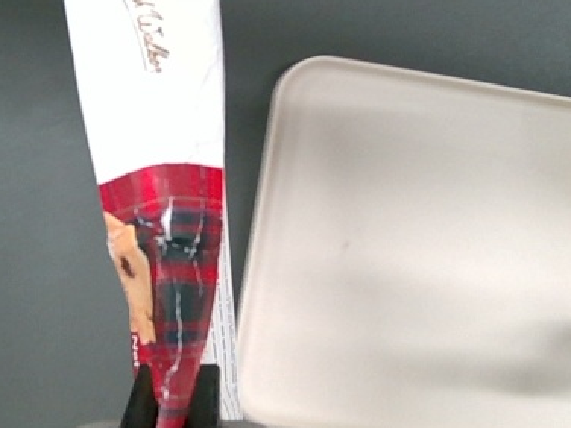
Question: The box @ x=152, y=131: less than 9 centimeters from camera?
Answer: nope

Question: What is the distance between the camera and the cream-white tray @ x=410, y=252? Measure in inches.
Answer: 17.4 inches

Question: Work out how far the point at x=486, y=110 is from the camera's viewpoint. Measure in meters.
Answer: 0.444 meters

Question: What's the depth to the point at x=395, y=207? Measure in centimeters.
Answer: 43.8 centimeters

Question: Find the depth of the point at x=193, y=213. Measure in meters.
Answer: 0.129 meters

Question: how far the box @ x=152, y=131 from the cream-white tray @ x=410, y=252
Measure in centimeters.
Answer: 33.8 centimeters

